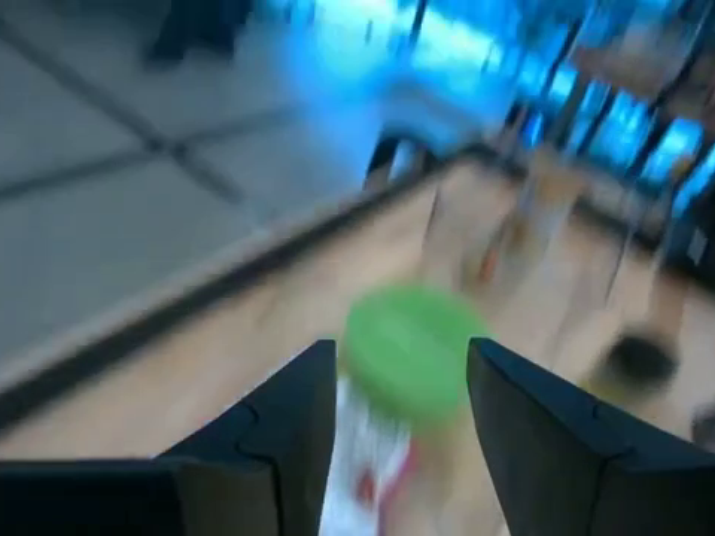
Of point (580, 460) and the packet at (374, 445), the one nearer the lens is point (580, 460).
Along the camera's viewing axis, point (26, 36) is 2.84 m out.
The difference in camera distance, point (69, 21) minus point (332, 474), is 2.90 m.
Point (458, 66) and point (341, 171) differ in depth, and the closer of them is point (341, 171).
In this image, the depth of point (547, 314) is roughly 0.52 m.
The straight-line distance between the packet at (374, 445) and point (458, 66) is 4.49 m.
